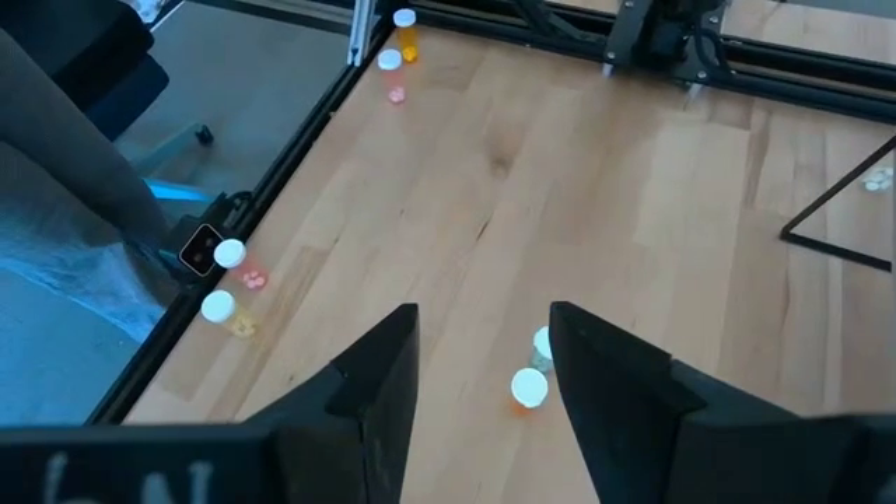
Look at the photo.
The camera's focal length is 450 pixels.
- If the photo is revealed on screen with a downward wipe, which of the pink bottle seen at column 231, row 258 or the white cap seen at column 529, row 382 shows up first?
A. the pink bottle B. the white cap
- A
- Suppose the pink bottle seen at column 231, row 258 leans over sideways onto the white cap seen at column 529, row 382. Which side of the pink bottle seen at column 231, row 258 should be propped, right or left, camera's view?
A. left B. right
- B
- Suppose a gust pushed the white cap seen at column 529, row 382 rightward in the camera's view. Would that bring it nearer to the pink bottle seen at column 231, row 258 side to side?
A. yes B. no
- B
